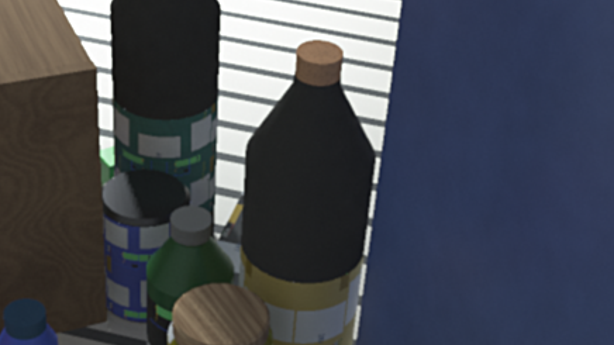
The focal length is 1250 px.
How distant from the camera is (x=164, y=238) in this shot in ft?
3.22

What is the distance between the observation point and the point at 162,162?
3.363 feet

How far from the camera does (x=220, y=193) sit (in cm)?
118.5

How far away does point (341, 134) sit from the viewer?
80.8 centimetres

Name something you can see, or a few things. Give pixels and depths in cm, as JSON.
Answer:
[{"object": "bottle", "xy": [166, 61], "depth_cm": 96.9}, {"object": "can", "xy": [135, 234], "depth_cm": 97.2}]

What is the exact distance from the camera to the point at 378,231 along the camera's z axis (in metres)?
0.79

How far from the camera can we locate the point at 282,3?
1495 mm
